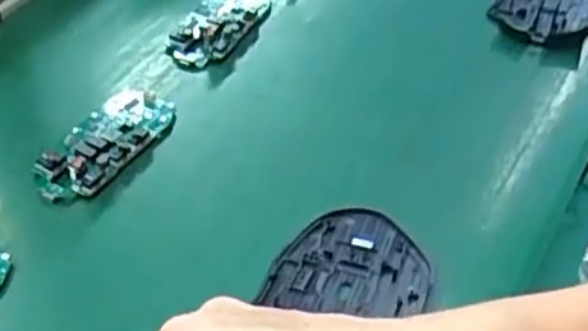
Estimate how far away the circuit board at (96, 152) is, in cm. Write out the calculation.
Opposite edges: (42, 197), (162, 98)
Real size ≈ 9.0 cm
Size in the image = √((162 − 42)² + (197 − 98)²) = 156 px
Focal length ≈ 780 px
Depth = focal length × real size / size in the image = 780 × 9.0 / 156 = 45.0 cm
